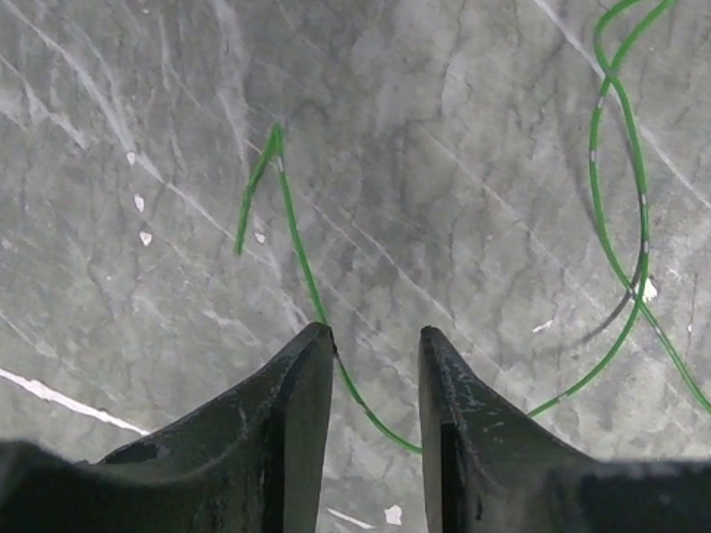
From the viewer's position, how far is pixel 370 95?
0.167 m

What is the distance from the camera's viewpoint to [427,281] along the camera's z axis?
18.3 cm

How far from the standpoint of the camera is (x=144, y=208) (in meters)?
0.190

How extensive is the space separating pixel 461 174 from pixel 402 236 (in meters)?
0.024

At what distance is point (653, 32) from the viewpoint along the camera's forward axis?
0.149 meters

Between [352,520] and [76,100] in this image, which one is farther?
[352,520]

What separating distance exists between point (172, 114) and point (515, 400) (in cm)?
13.0

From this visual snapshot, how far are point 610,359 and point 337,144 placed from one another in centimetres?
10.0

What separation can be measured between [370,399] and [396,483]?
1.32 inches

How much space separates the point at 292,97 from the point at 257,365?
0.084 m

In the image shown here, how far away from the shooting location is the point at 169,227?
191mm

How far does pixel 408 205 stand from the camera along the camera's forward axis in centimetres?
17.6

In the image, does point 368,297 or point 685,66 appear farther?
point 368,297

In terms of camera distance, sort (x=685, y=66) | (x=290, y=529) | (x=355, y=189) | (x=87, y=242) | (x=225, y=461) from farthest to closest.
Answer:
(x=87, y=242)
(x=355, y=189)
(x=685, y=66)
(x=290, y=529)
(x=225, y=461)

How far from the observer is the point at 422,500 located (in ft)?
0.694

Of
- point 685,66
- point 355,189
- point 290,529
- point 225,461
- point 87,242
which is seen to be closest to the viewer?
point 225,461

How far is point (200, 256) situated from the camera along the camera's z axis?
0.632 ft

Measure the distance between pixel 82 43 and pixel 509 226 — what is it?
12.6cm

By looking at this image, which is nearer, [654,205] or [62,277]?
[654,205]

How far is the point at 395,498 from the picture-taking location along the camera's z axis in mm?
213

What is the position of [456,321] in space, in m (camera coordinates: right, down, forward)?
(0.030, 0.016, 0.186)

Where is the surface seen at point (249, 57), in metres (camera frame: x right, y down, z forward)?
(-0.028, -0.055, 0.169)

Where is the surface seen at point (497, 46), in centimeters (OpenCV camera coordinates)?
(3.6, -5.5, 15.6)
